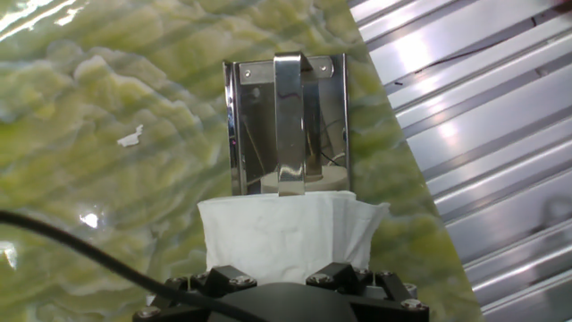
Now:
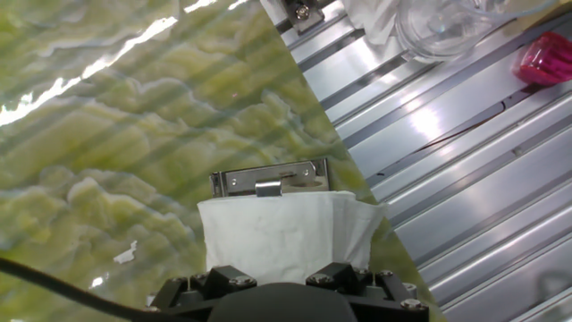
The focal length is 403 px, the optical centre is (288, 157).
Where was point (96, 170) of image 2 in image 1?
[105, 49]
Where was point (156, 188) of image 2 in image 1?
[167, 73]
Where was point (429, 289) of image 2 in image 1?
[434, 201]
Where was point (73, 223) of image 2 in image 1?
[79, 101]
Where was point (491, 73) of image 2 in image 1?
out of view
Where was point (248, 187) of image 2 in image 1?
[262, 81]
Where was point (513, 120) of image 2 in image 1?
[543, 37]
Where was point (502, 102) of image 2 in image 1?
[533, 18]
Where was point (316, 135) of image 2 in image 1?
[338, 34]
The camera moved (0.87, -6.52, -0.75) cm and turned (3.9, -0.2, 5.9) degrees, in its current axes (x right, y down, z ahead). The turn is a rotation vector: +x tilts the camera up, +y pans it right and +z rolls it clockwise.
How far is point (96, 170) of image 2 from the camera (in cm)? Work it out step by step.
In image 1: (105, 49)
Lens distortion: small
With the camera's turn undone = (105, 49) rotated by (-3.9, 0.2, -5.9) degrees = (101, 97)
Parallax in y = 97 - 170 = -73 px
Pixels from centre = 97 - 157 = -60 px
Depth = (focal length · move down - pixels from centre · move ahead) / parallax = (403 · (-6.52) - (-60) · (-0.75)) / (-73) = (-2627.56 - 45) / (-73) = -2672.56 / (-73) = 36.6 cm
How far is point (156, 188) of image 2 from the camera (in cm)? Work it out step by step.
In image 1: (167, 73)
Lens distortion: small
With the camera's turn undone = (167, 73) rotated by (-3.9, 0.2, -5.9) degrees = (163, 114)
Parallax in y = 114 - 188 = -74 px
Pixels from centre = 114 - 157 = -43 px
Depth = (focal length · move down - pixels from centre · move ahead) / parallax = (403 · (-6.52) - (-43) · (-0.75)) / (-74) = (-2627.56 - 32.25) / (-74) = -2659.81 / (-74) = 35.9 cm
